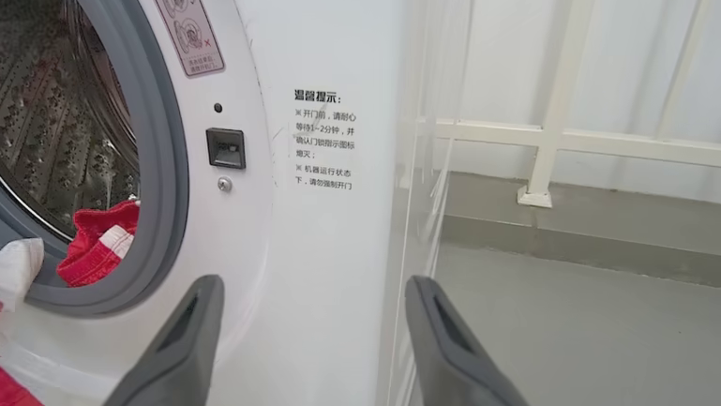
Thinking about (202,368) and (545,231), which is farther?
(545,231)

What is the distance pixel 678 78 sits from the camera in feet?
3.459

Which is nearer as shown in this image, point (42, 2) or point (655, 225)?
point (42, 2)

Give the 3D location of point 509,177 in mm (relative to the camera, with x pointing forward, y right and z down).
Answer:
(1276, 384, -62)

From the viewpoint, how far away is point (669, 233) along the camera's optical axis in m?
1.063

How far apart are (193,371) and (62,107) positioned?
71.4 cm

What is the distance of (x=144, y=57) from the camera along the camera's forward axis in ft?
0.803

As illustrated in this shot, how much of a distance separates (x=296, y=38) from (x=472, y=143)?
1.109 meters

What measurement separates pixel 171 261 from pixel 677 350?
88.7cm

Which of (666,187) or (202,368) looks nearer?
(202,368)

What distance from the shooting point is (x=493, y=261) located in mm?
1075

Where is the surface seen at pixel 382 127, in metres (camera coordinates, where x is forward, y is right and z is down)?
(0.211, 0.008, -0.033)

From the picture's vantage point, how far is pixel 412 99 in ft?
0.730

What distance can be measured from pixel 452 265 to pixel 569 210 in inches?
12.79

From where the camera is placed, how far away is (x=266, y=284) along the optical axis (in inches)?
10.51

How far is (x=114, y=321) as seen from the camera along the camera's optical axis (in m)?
0.352

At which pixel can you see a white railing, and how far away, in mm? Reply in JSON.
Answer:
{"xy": [637, 149], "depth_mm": 1094}

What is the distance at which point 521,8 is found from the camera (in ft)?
3.734
